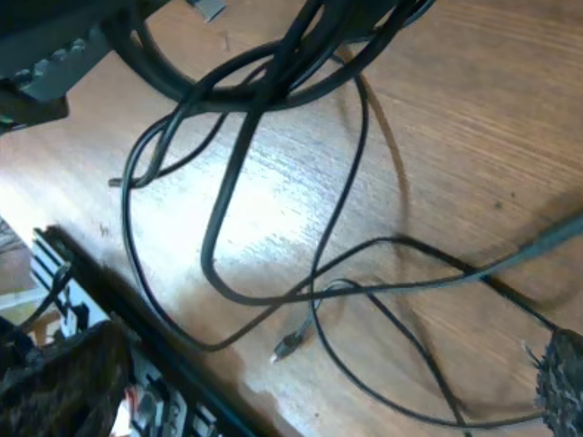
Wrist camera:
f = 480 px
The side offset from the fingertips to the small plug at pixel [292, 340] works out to 3.2 centimeters to the left.
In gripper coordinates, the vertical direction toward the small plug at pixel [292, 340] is down.
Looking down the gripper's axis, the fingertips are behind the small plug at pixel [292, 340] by 16.9 centimeters.
